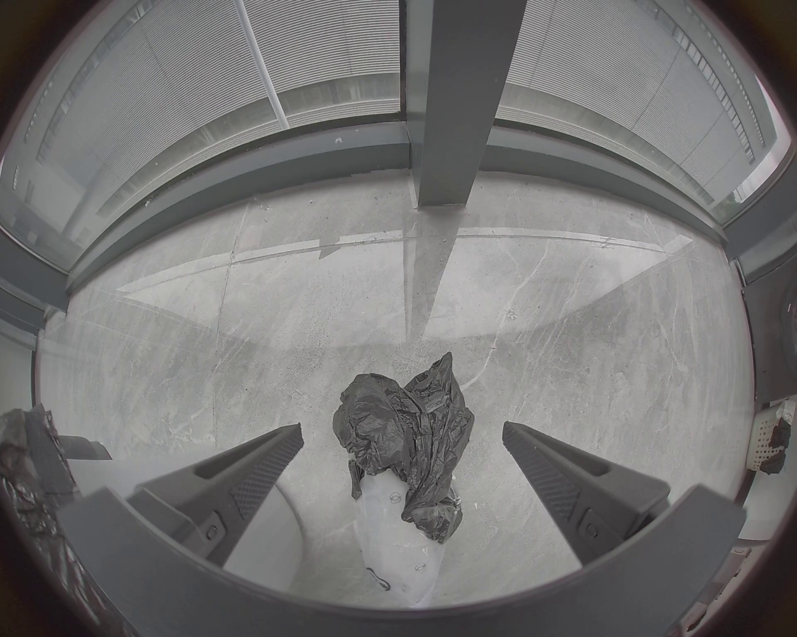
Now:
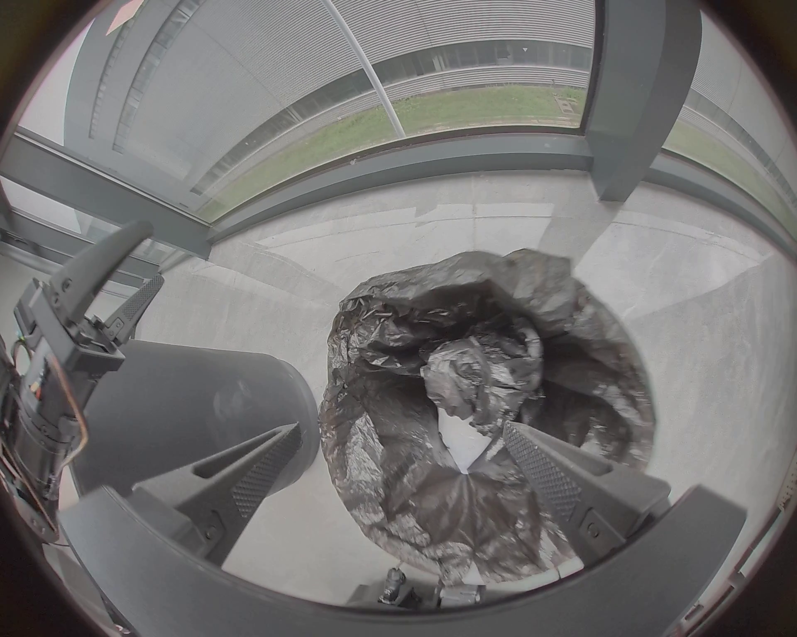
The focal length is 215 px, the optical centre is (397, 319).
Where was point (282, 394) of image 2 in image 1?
out of view
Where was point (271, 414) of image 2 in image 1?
out of view
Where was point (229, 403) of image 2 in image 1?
out of view
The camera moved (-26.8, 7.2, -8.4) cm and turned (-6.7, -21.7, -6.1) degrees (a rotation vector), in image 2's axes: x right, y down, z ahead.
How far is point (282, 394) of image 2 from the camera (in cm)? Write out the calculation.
Match in image 1: out of view, so can't triangulate
Depth by eye ≈ 36.7 cm
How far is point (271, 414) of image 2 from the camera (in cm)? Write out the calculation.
Match in image 1: out of view, so can't triangulate
Depth by eye ≈ 31.6 cm
